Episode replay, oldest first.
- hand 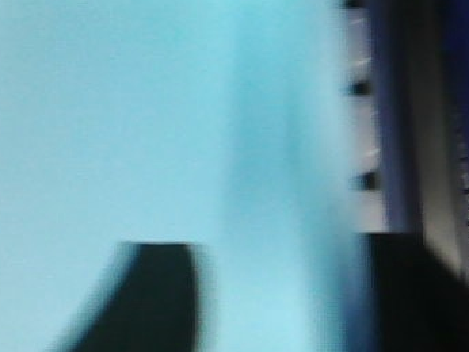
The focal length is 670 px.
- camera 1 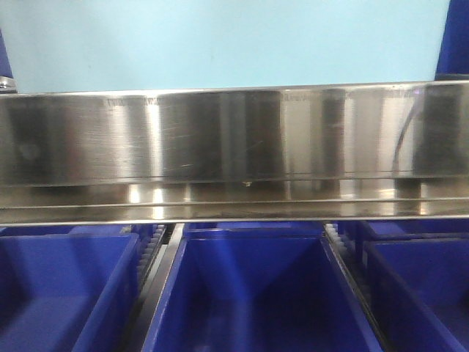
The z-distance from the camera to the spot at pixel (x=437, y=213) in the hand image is 23.5 centimeters.
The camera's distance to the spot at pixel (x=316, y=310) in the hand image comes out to 22.3 centimeters.
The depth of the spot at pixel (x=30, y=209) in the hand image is 21.4 centimeters.
